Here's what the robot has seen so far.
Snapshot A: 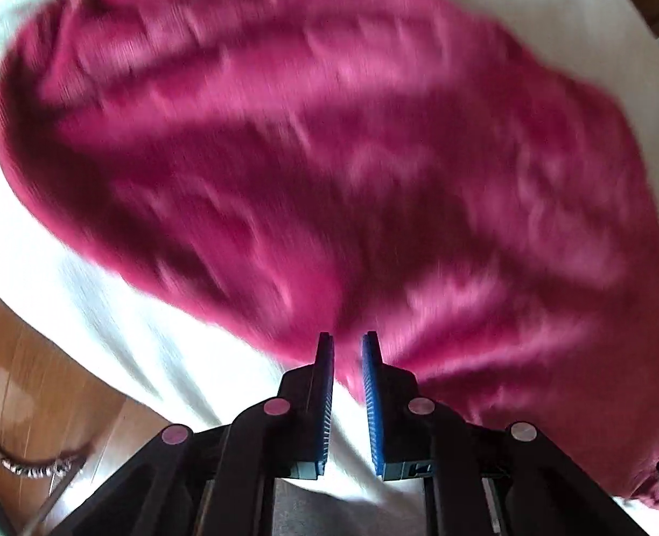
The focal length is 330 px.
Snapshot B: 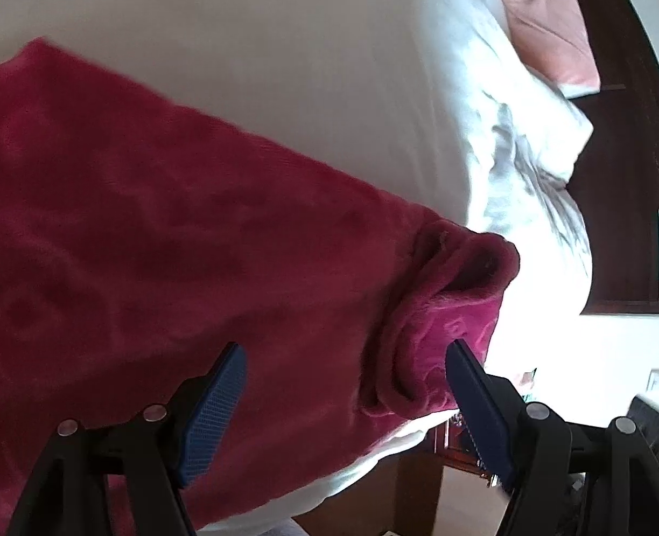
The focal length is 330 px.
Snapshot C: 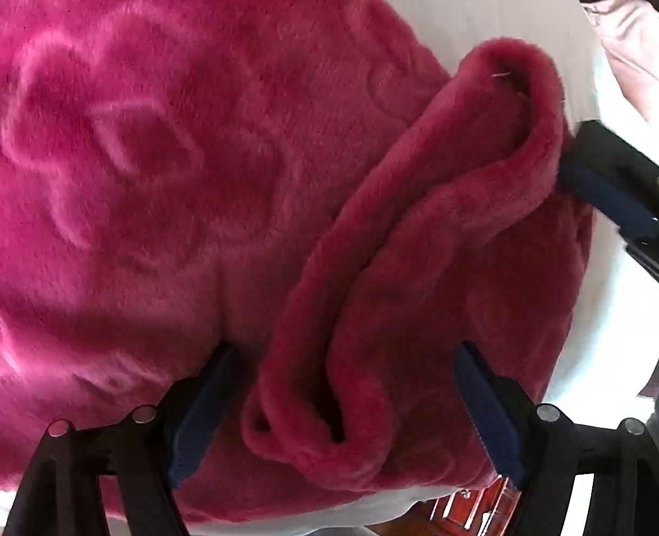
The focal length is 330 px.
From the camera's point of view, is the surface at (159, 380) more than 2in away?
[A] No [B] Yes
[B]
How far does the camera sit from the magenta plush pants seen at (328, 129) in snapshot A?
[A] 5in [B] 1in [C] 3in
[A]
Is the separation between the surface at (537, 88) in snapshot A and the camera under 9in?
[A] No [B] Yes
[B]
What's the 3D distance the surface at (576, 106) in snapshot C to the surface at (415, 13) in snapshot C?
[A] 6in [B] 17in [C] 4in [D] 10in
[D]
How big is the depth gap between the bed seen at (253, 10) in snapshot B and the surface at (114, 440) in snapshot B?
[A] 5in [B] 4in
[B]
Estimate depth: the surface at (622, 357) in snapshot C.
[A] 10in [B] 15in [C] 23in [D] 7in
[B]
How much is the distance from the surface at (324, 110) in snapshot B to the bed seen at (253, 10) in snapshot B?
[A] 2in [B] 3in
[B]
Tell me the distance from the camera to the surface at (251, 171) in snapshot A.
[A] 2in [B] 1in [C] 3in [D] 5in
[D]
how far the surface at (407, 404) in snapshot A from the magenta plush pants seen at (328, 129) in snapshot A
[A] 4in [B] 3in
[A]
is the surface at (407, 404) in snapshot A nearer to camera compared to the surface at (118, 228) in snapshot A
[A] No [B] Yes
[B]
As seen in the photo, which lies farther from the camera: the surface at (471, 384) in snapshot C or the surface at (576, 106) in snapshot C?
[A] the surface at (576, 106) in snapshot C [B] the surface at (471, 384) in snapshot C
[A]
